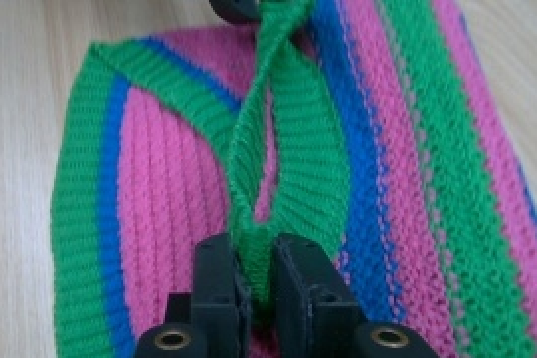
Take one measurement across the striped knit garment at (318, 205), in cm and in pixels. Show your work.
Actual size ≈ 16.9 cm
Endpoints: (52, 205), (532, 205)
Size in pixels = 532 − 52 = 480 px
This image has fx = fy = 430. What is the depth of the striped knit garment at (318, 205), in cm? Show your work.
Depth = focal length × actual size ÷ size in pixels = 430 × 16.9 ÷ 480 = 15.1 cm
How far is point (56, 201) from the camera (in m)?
0.16
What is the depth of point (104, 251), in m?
0.15
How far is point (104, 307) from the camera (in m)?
0.14
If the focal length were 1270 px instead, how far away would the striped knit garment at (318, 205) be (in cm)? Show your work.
Depth = focal length × actual size ÷ size in pixels = 1270 × 16.9 ÷ 480 = 44.7 cm
